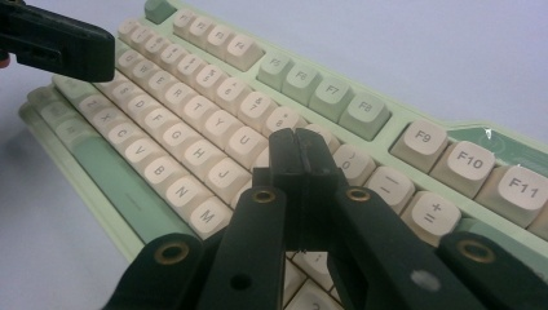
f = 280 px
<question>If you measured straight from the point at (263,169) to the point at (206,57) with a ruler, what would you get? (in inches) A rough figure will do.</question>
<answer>Somewhere around 5 inches.</answer>
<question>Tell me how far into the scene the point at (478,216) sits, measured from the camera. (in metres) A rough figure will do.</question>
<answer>The camera is 0.11 metres from the point at (478,216).</answer>
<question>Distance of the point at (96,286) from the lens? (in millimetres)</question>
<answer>About 142 millimetres.</answer>
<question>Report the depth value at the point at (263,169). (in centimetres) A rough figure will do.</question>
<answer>Its depth is about 9 centimetres.</answer>
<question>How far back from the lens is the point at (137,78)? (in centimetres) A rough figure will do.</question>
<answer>18 centimetres, roughly.</answer>
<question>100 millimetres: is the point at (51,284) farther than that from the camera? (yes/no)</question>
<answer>yes</answer>
